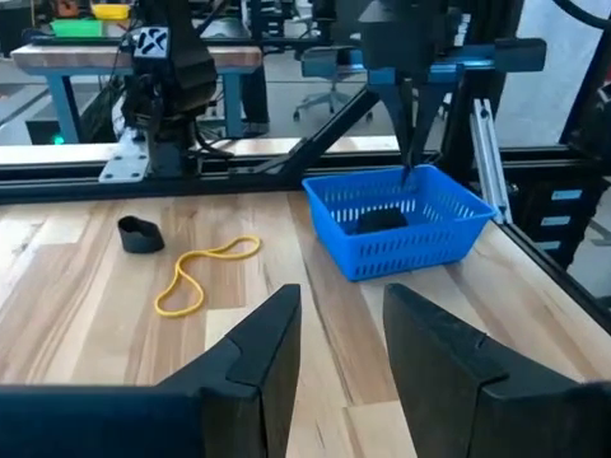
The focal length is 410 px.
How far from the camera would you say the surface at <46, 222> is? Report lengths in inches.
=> It's roughly 17.4 inches from the lens.
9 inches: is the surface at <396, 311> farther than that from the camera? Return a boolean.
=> False
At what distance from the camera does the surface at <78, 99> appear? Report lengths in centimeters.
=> I'd say 151.1 centimeters.
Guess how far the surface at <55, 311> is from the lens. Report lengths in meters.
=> The camera is 0.329 meters from the surface at <55, 311>.
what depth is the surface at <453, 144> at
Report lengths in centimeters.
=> It's roughly 51.6 centimeters from the lens.
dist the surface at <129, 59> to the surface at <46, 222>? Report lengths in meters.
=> Somewhere around 0.195 meters.
